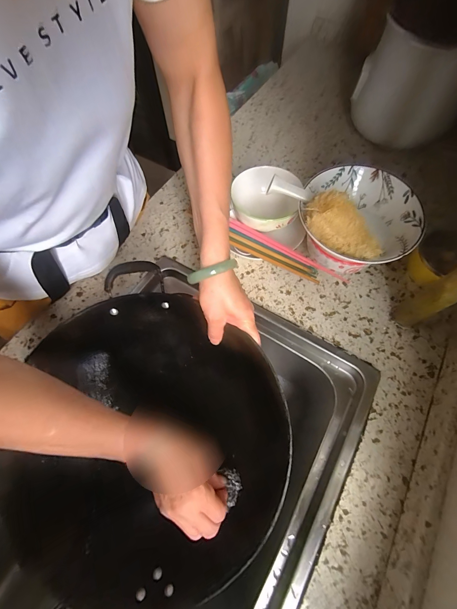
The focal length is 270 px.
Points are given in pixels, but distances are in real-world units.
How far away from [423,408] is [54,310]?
1.888 feet

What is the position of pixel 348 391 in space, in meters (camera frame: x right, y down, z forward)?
(0.175, 0.127, 0.390)

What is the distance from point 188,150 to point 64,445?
1.135ft

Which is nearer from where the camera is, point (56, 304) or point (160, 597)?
point (160, 597)

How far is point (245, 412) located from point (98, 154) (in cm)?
36.4

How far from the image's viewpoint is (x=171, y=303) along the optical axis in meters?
0.374

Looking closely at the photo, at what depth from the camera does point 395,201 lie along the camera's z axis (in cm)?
40.6

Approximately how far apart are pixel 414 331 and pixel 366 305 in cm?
7.9

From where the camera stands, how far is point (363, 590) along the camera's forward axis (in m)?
0.291

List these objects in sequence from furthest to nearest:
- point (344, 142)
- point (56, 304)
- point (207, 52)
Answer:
point (344, 142) → point (56, 304) → point (207, 52)

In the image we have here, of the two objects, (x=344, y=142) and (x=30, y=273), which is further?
(x=344, y=142)

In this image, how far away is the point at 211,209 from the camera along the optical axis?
31.7 centimetres

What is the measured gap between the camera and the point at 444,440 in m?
0.319

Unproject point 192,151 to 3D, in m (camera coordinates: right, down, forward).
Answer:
(-0.042, -0.180, 0.315)

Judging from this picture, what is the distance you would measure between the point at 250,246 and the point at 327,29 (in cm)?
84.3

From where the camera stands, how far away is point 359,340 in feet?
1.348

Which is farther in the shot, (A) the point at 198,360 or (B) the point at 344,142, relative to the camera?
(B) the point at 344,142

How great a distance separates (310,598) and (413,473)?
184mm

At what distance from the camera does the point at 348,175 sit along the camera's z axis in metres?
0.417

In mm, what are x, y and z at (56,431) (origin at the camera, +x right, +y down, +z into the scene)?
(-162, 120, 253)

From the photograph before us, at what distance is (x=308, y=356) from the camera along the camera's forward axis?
1.352 ft

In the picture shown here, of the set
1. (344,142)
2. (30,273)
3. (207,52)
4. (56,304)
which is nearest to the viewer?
(207,52)

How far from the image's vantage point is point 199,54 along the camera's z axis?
273 millimetres
